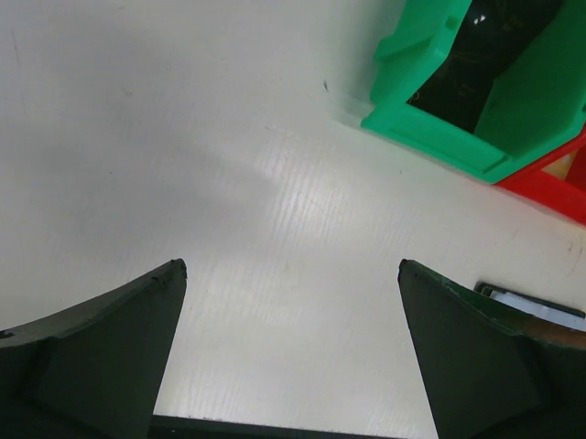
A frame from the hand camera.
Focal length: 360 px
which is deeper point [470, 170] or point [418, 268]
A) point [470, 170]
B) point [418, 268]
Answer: A
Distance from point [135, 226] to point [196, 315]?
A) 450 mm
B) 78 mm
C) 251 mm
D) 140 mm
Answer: B
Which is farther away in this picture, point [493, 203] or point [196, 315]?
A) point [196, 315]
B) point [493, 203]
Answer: B
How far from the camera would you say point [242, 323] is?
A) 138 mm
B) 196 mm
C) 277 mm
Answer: C
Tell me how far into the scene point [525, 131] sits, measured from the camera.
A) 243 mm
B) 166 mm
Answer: A
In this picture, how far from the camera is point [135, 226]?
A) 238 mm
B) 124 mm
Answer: A
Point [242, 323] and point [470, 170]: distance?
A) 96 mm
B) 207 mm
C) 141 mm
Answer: B
